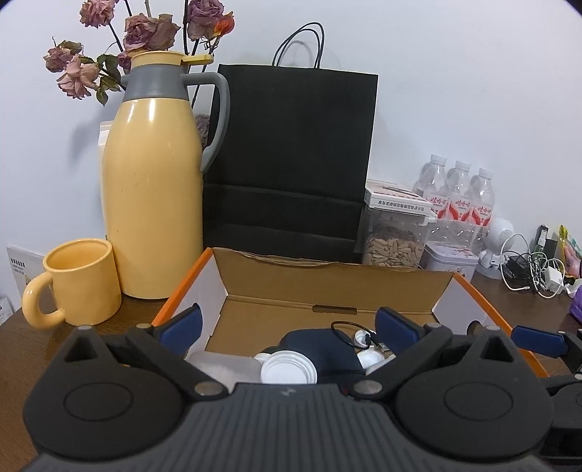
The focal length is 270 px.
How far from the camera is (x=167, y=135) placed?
0.27 metres

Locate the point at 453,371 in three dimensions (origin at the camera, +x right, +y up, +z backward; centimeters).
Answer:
(4.5, -3.5, -5.8)

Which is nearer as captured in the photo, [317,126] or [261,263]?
[261,263]

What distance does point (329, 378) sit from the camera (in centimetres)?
20.1

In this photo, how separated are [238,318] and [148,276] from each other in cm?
12.4

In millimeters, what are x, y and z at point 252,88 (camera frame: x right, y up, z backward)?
(-57, 237, -369)

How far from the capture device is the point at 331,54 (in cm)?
42.1

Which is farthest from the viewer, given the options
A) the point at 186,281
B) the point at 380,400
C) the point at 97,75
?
the point at 97,75

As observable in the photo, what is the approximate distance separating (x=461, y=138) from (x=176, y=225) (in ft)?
1.82

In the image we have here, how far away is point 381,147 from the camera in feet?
1.58

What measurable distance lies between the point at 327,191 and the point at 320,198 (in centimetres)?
1.5

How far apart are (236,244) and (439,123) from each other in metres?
0.46

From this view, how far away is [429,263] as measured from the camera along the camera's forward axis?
1.421ft

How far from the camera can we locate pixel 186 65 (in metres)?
0.27

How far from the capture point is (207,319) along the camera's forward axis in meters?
0.27

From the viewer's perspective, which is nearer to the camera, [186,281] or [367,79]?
[186,281]

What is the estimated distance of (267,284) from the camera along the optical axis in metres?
0.33

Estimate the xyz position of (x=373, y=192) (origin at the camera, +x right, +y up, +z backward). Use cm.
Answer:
(11.6, 6.9, -36.1)

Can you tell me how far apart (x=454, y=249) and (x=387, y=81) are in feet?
1.13

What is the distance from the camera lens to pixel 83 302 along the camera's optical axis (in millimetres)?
233

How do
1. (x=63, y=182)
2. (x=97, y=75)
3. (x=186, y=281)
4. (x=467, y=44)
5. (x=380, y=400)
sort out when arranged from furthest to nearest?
(x=63, y=182) > (x=467, y=44) > (x=97, y=75) > (x=186, y=281) > (x=380, y=400)

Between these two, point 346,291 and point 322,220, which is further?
point 322,220

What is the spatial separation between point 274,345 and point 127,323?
17.4cm
